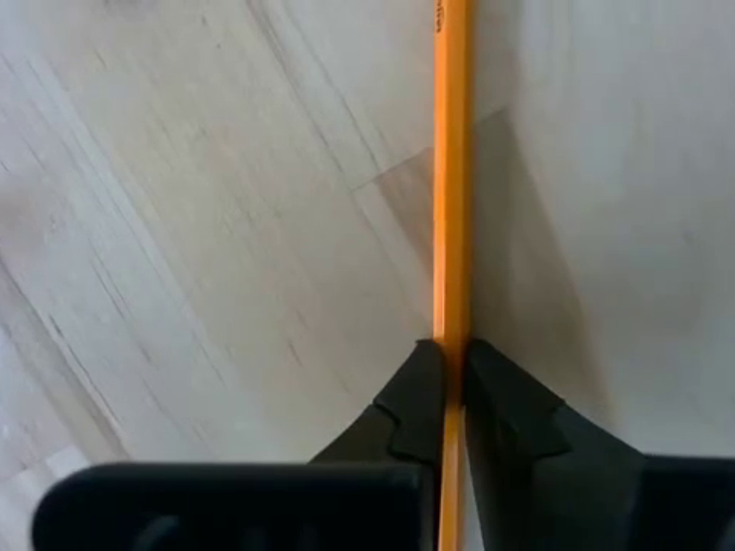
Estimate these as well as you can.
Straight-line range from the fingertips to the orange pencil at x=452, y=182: 4 cm.
